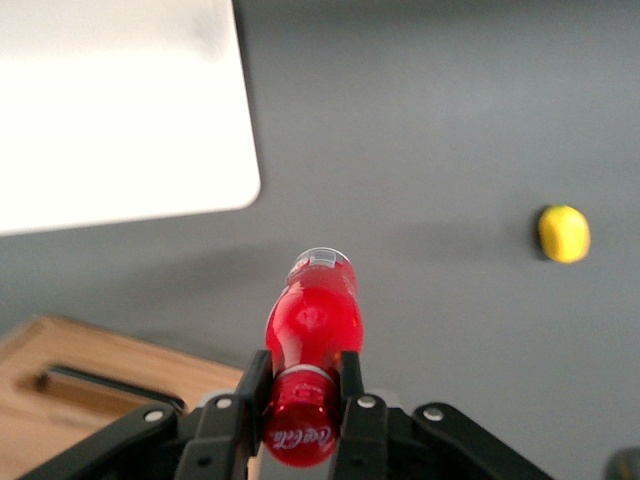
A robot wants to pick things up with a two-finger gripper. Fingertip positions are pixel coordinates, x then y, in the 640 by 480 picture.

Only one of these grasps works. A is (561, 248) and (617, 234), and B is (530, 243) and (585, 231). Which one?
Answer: B

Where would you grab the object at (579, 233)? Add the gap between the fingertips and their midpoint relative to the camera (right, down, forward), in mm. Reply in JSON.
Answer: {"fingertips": [[536, 233], [571, 204]], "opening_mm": 58, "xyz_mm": [312, -29, 519]}

